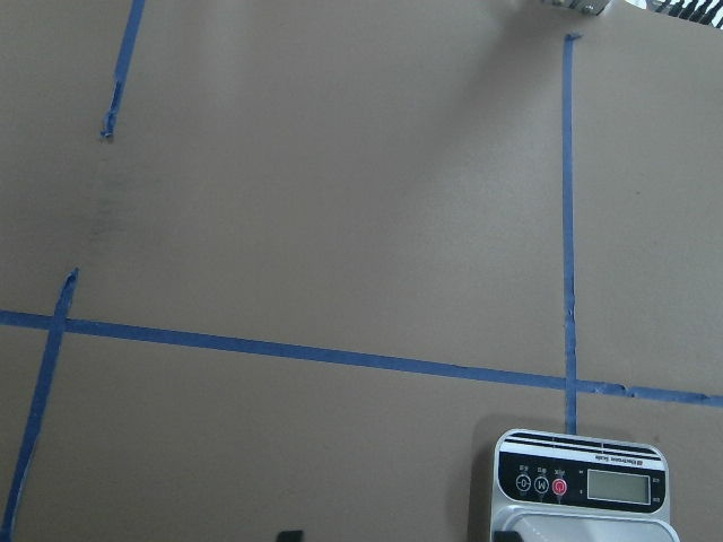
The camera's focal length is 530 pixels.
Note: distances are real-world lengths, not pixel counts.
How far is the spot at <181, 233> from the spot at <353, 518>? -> 9.8 inches
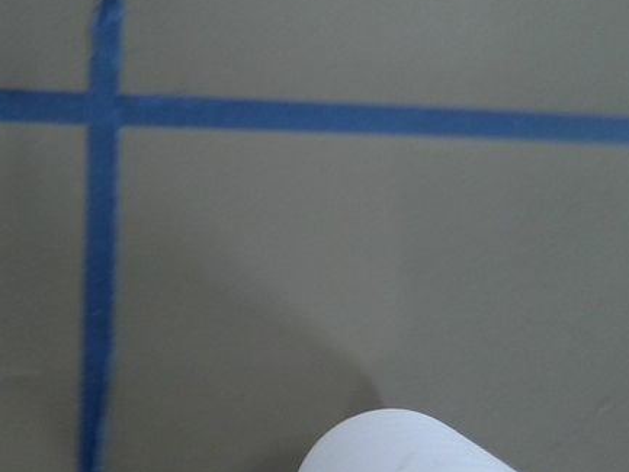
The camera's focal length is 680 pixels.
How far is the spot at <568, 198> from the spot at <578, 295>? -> 1.4 inches
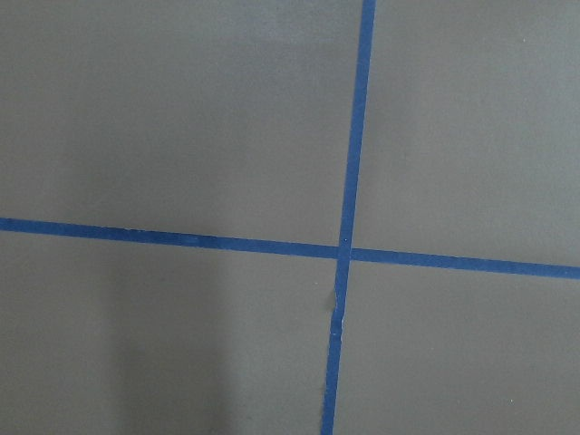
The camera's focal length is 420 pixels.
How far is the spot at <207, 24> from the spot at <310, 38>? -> 3.1 inches
